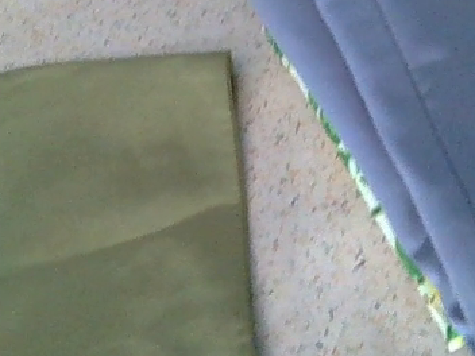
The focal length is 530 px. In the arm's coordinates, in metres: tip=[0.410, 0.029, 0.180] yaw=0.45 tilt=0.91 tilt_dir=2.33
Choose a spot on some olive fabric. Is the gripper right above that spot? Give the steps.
Olive fabric: at (66, 198)
Going straight down, the gripper lands at: (385, 339)
Error right in the picture ≈ -0.185 m
Error up in the picture ≈ 0.085 m
Picture right, in the arm's axes = (cos(yaw), sin(yaw)) = (cos(0.45), sin(0.45)) = (0.900, 0.435)
Picture up, in the arm's axes = (-sin(yaw), cos(yaw)) = (-0.435, 0.900)
Move = error right × picture right + error up × picture up = -0.185 × (0.900, 0.435) + 0.085 × (-0.435, 0.900) = (-0.203, -0.004) m
Target = tip + move = (0.410, 0.029) + (-0.203, -0.004) = (0.207, 0.025) m
Length of the move = √((-0.203)² + (-0.004)²) = 0.203 m
Lined up (within 0.02 m)? 0.203 ≥ 0.02, so no
